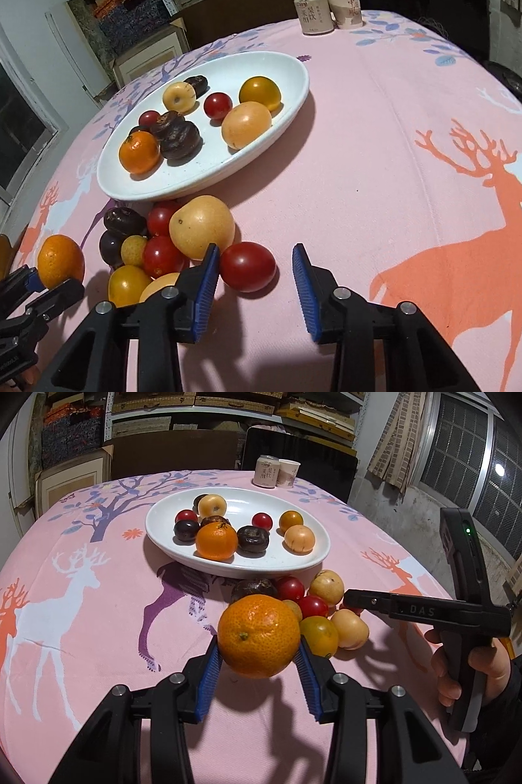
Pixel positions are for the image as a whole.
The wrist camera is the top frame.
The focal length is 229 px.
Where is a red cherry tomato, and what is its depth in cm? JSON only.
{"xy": [247, 266], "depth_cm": 10.9}
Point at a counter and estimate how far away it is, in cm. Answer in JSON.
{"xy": [385, 180], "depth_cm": 13.7}
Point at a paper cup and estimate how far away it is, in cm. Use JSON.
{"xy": [344, 8], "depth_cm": 29.8}
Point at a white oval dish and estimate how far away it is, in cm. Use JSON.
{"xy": [285, 62], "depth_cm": 23.1}
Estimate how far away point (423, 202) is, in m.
0.118
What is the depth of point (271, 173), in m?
0.175
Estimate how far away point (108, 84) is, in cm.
126.7
